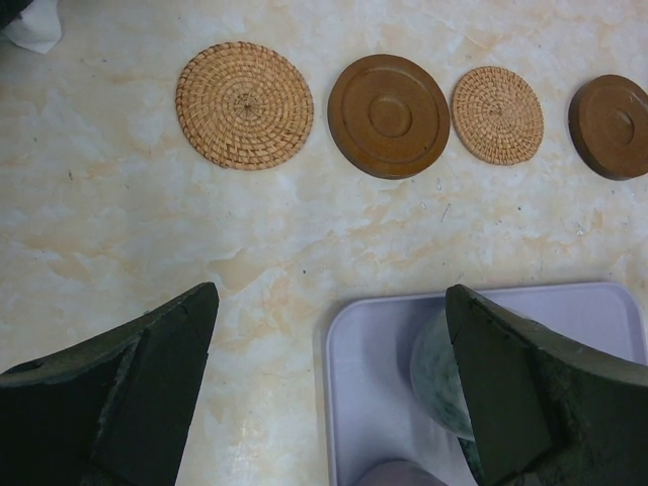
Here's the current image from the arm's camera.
Which way, left or right, would I slide the gripper in a photo edit to move it away from the brown disc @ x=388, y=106?
Answer:
left
With pixel x growing to the right, is the brown disc's x-coordinate larger or smaller than the gripper's in the camera image?
Answer:
larger
